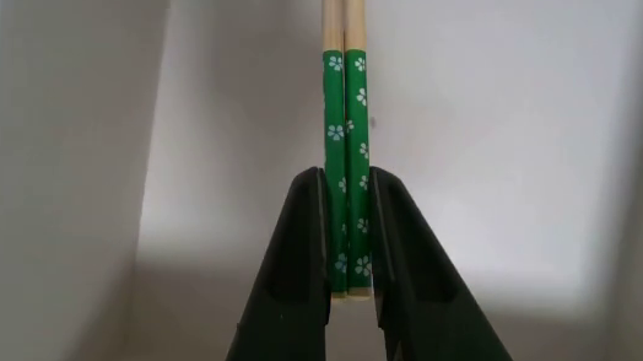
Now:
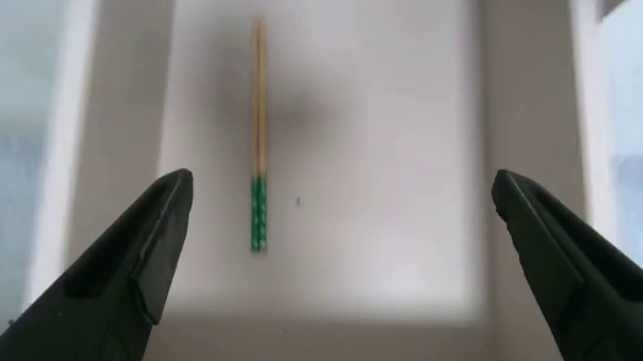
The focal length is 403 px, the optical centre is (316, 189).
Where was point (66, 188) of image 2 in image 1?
out of view
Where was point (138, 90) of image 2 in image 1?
out of view
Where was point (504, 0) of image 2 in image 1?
out of view
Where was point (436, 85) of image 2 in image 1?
out of view
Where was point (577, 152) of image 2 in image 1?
out of view
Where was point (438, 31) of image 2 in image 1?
out of view
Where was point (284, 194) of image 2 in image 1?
hidden
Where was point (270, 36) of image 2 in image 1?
out of view
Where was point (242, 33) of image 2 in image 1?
out of view
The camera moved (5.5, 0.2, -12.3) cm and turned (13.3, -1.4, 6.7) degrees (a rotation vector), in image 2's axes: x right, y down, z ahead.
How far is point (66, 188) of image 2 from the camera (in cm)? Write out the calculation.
In image 1: out of view, so can't triangulate
Depth by eye ≈ 23.9 cm
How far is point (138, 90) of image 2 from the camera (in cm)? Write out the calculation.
In image 1: out of view, so can't triangulate
Depth by eye ≈ 32.8 cm
